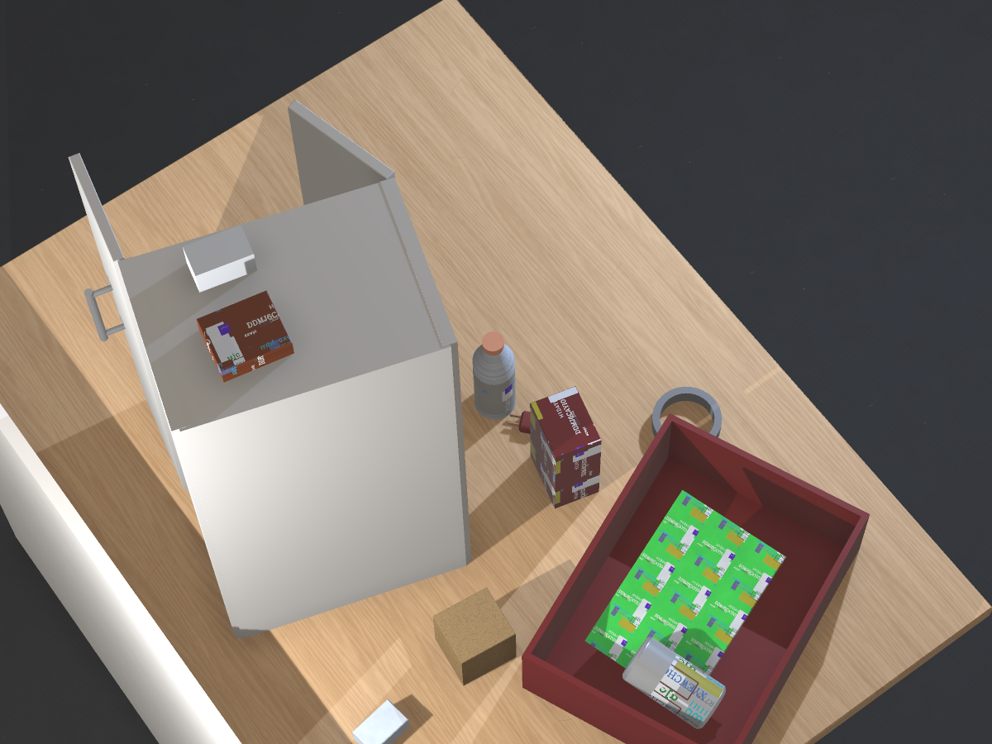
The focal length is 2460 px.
distance the spot at <36, 670> and the box at <474, 636> 122 cm.
Where along the depth axis is the spot at <302, 419>, counting from the camera? 281 cm.
What's the depth to the spot at <312, 454>? 290 cm.
What's the camera's distance to the spot at <36, 670>? 416 cm.
Is the camera more than 400 cm away from the block at <220, 258>? Reply YES or NO. NO.
what depth is the box at <474, 636> at 322 cm.
